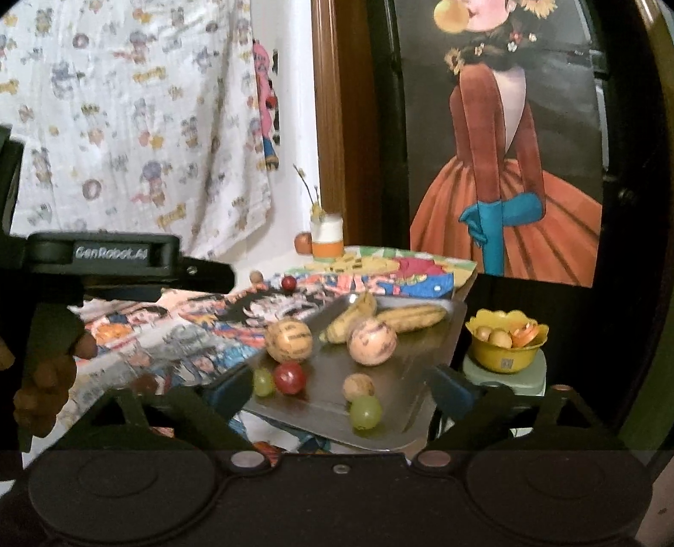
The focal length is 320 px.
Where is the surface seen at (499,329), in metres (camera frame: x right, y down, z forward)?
(0.395, 0.133, 0.695)

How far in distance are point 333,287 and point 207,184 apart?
1.121ft

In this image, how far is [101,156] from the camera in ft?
1.30

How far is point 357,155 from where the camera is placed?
856mm

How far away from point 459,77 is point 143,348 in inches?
38.98

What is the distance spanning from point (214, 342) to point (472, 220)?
2.530ft

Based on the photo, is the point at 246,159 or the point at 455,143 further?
the point at 455,143

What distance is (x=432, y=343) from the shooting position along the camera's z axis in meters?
0.35

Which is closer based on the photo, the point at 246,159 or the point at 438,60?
the point at 246,159

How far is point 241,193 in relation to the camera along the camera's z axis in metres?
0.67

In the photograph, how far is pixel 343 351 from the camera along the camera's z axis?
0.36 m

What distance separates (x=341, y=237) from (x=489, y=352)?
1.471ft

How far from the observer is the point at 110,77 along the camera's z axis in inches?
14.67

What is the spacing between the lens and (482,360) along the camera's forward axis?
0.69 m

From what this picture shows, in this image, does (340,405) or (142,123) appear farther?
(142,123)

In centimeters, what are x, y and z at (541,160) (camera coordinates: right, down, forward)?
(55.5, -31.9, 70.5)

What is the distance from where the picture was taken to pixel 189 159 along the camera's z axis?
0.55m

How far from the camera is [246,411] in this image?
0.860 feet

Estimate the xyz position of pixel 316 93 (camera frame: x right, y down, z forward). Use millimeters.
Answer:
(-56, -493, 772)

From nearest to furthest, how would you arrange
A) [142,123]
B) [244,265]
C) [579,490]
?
[579,490] < [142,123] < [244,265]

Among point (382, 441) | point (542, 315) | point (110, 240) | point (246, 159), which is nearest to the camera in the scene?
point (110, 240)

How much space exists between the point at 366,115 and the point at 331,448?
0.90 m
